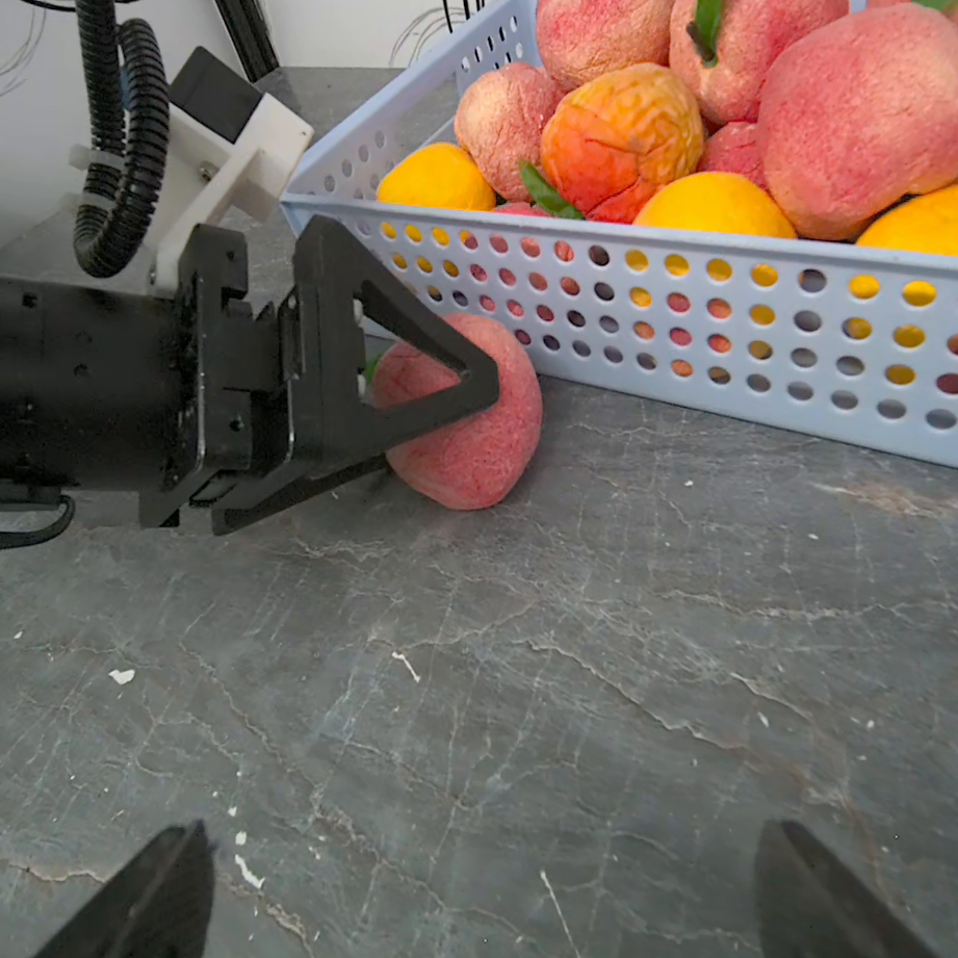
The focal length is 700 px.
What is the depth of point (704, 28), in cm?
30.4
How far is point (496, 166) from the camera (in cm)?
33.5
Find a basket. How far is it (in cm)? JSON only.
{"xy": [936, 359], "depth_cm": 21.6}
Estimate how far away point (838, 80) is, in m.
0.232
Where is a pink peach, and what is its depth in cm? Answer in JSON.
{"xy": [874, 103], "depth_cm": 22.7}
